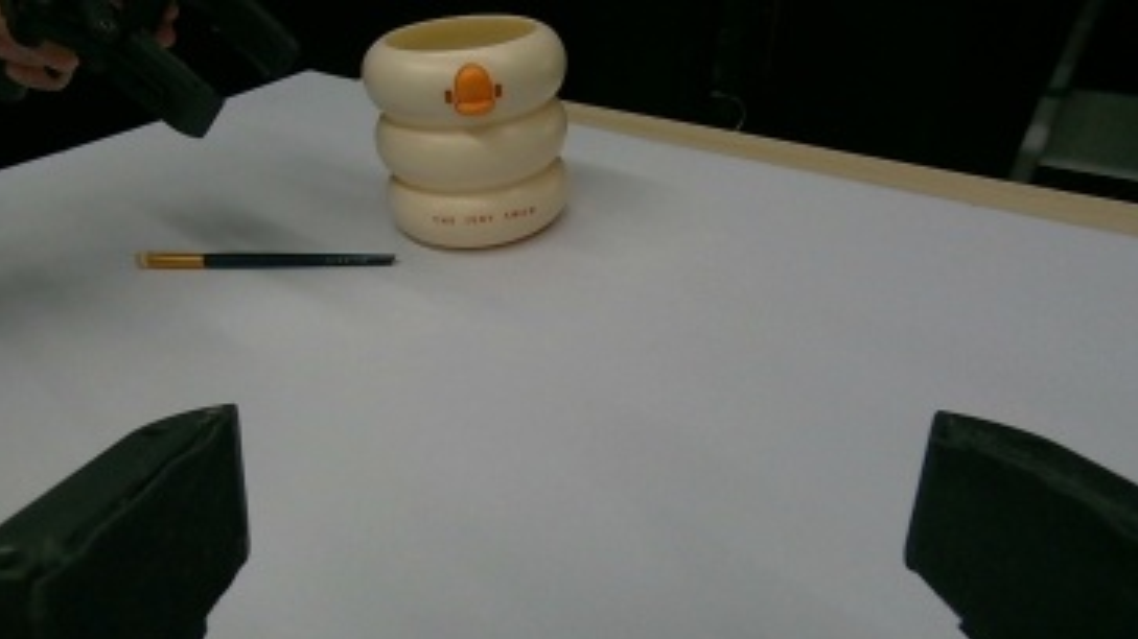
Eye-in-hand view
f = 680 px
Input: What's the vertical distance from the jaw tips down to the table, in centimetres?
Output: To bring its tips level with the table, the hand must descend 9.9 centimetres.
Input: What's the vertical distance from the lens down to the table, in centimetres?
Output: The camera is 17.5 centimetres above the table.
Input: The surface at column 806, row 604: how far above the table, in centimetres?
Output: Relative to the table, the height of the surface at column 806, row 604 is 0.0 centimetres.
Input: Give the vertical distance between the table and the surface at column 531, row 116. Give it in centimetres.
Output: The surface at column 531, row 116 is 6.4 centimetres above the table.
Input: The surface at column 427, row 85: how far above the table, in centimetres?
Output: Relative to the table, the height of the surface at column 427, row 85 is 8.8 centimetres.
